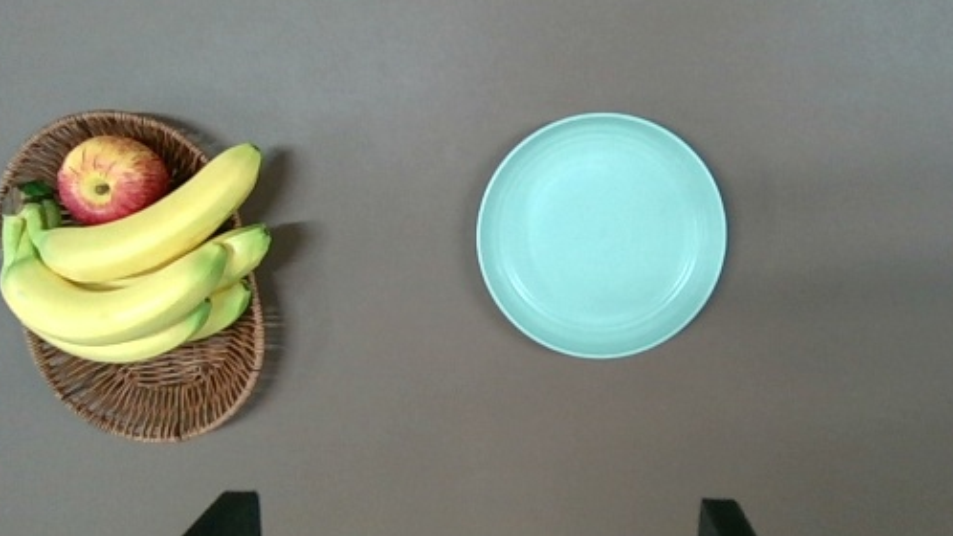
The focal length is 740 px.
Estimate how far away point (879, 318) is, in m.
0.624
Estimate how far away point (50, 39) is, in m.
0.600
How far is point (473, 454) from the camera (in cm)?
66.0
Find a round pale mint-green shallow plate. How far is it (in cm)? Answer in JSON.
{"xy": [601, 226], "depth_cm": 61.3}
